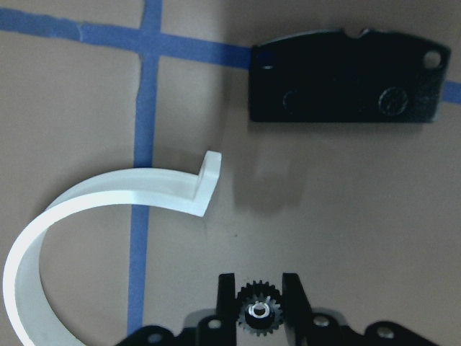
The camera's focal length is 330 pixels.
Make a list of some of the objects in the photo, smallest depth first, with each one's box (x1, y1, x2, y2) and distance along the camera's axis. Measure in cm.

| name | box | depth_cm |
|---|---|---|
| black brake pad | [249, 30, 450, 123] | 15.1 |
| blue tape | [0, 0, 461, 334] | 15.5 |
| white plastic hook | [3, 151, 221, 346] | 19.8 |

